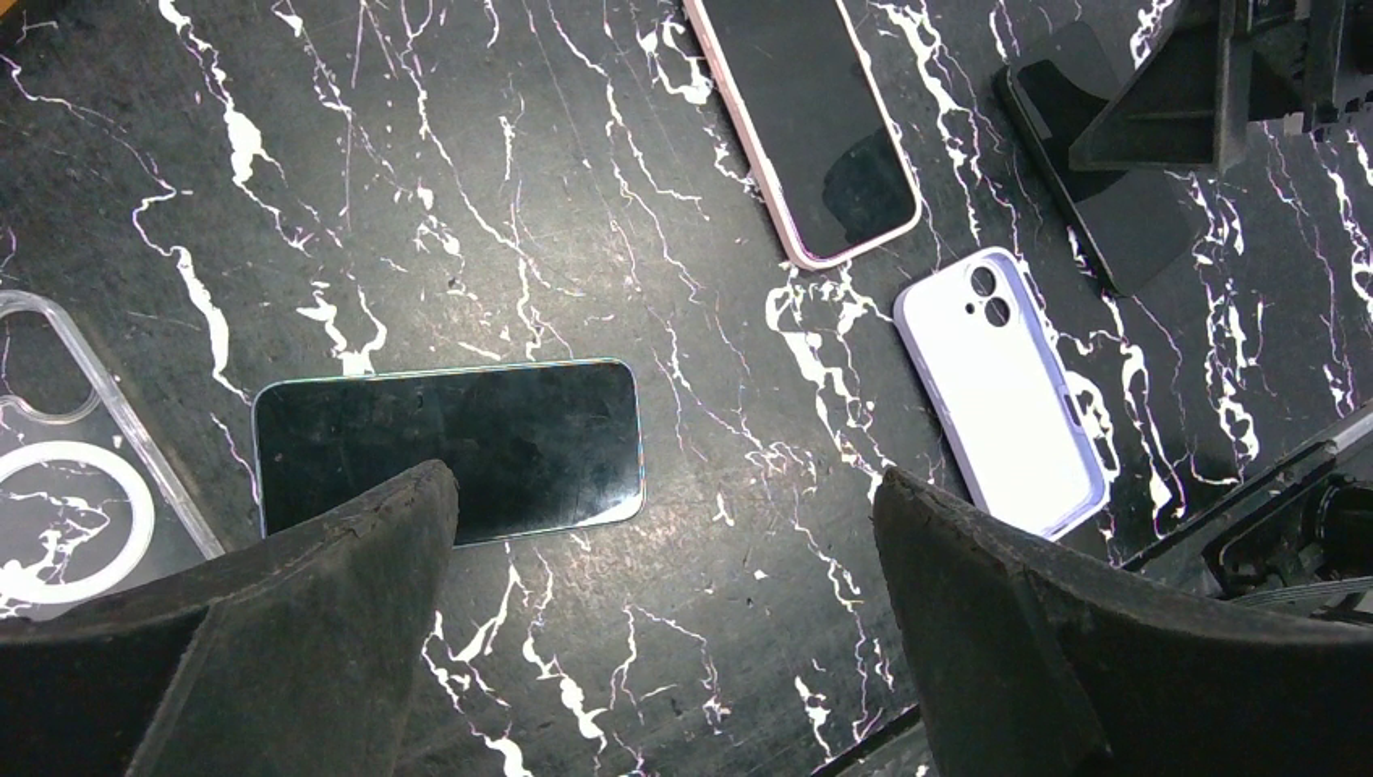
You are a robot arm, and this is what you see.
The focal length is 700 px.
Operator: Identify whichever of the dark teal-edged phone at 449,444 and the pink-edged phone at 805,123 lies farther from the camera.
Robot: the pink-edged phone
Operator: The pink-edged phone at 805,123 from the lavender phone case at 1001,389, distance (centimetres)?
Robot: 16.9 cm
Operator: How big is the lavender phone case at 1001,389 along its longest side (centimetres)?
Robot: 15.5 cm
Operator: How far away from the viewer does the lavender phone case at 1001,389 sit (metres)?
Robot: 0.363 m
